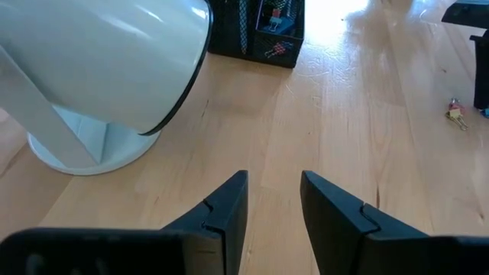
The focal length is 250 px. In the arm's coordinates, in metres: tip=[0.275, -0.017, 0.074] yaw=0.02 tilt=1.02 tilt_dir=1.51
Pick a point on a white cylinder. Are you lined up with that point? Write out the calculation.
White cylinder: pixel (109, 53)
Going straight down, the gripper lands at: (245, 238)
Error right in the image: about -0.082 m
Error up in the image: about 0.056 m
Image right, in the arm's axes = (cos(yaw), sin(yaw)) = (cos(0.02), sin(0.02)) = (1.000, 0.020)
Image up, in the arm's axes = (-sin(yaw), cos(yaw)) = (-0.020, 1.000)
Move = error right * image right + error up * image up = -0.082 * (1.000, 0.020) + 0.056 * (-0.020, 1.000) = (-0.083, 0.054) m
Goal = tip + move = (0.275, -0.017) + (-0.083, 0.054) = (0.192, 0.037) m
Length of the move = sqrt((-0.083)^2 + 0.054^2) = 0.099 m
Lined up (within 0.02 m)? 0.099 >= 0.02, so no
